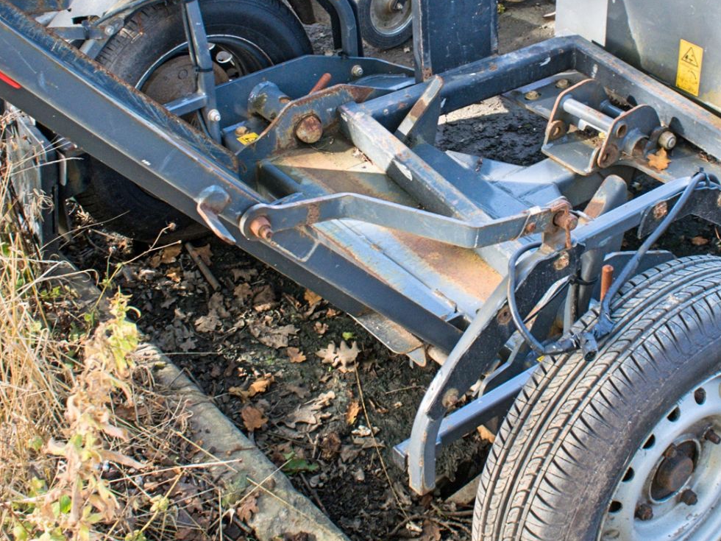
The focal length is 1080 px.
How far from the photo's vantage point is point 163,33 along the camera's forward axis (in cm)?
401

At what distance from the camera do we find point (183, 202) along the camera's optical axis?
2.97 metres

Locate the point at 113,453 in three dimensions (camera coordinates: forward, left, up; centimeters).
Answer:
(268, 60, -44)

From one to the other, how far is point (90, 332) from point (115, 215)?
663 mm

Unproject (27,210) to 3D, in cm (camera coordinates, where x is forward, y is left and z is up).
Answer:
(393, 121, 22)

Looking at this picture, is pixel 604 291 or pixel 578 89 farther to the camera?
pixel 578 89

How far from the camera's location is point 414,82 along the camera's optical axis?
4009mm

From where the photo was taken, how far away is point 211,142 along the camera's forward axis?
3.20 metres

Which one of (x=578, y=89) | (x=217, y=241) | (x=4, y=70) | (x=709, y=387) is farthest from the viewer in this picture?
(x=217, y=241)

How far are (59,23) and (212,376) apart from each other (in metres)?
1.54

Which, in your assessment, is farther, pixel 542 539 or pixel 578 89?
pixel 578 89

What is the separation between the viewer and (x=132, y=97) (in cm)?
287

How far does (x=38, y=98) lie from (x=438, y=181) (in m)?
1.35

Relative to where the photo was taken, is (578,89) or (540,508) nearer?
(540,508)

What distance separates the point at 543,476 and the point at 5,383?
150 cm

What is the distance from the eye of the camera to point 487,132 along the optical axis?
5.23 metres

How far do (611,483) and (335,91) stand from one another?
172cm

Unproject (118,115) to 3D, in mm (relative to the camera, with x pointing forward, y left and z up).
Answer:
(2541, 573, 369)

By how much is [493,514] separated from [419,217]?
789 mm

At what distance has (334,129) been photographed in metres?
3.83

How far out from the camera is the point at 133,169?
2.82 m

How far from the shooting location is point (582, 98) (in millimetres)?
3927

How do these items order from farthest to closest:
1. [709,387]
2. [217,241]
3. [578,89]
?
[217,241] → [578,89] → [709,387]
